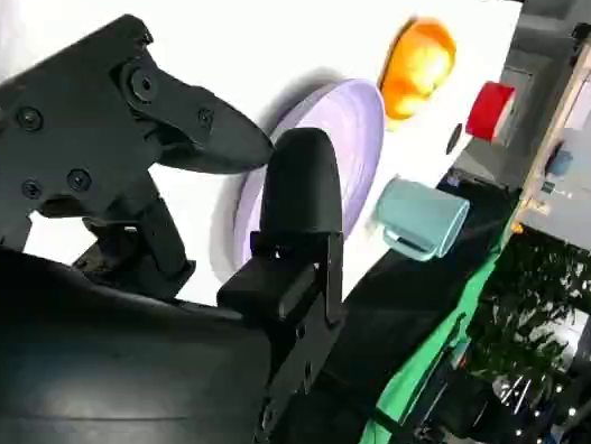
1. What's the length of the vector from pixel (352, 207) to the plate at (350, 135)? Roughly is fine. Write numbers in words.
Eight centimetres
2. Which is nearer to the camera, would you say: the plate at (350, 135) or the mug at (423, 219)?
The plate
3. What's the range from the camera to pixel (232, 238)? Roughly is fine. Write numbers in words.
Thirty-two centimetres
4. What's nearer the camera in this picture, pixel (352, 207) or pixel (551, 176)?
Pixel (352, 207)
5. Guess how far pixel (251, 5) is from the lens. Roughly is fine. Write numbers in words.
Twenty-four centimetres
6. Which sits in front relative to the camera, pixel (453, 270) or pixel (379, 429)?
Pixel (379, 429)
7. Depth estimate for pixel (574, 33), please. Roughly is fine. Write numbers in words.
One hundred ninety centimetres
